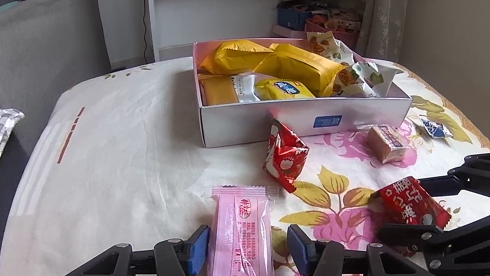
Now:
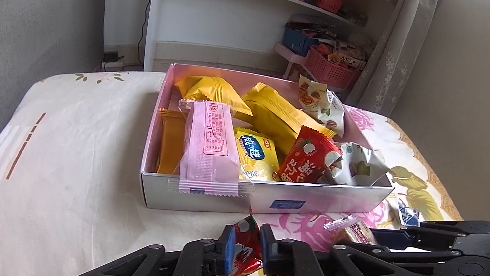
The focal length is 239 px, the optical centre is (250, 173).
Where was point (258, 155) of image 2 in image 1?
[294, 91]
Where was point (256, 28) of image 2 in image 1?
[250, 16]
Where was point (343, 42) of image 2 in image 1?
[334, 9]
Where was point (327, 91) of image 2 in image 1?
[334, 38]
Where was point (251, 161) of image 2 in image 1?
[290, 95]
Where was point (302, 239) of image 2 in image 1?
[347, 152]
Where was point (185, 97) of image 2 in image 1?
[216, 55]
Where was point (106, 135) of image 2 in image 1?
[150, 107]
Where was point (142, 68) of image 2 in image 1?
hidden
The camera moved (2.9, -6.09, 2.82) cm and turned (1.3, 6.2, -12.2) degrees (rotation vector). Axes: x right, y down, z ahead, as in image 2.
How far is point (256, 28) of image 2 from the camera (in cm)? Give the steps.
Match in image 1: (250, 16)
Lens distortion: too large to triangulate
Depth ≈ 106.2 cm
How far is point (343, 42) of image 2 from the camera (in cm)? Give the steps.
Match in image 1: (334, 9)
Lens distortion: too large to triangulate
Depth ≈ 90.1 cm
